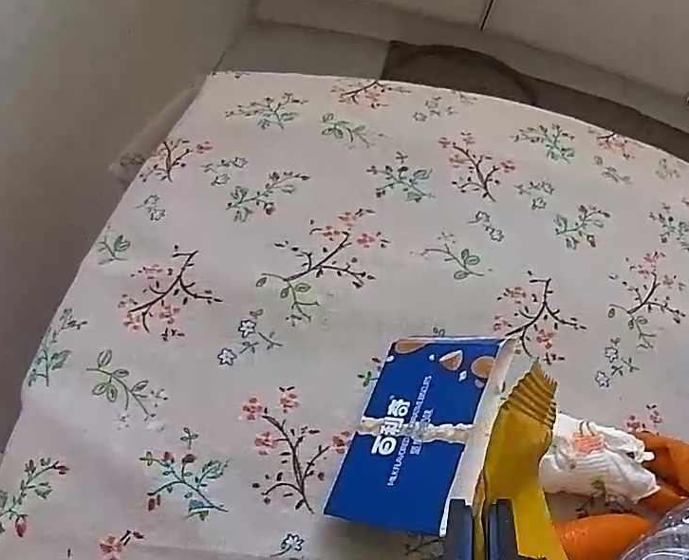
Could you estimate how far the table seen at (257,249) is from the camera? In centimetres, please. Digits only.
32
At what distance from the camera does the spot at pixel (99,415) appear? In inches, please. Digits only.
10
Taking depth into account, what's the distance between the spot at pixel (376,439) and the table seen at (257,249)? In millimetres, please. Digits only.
132
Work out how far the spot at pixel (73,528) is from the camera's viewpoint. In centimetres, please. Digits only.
22
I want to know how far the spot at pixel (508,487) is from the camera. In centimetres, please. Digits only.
12
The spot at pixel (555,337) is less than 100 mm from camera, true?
No
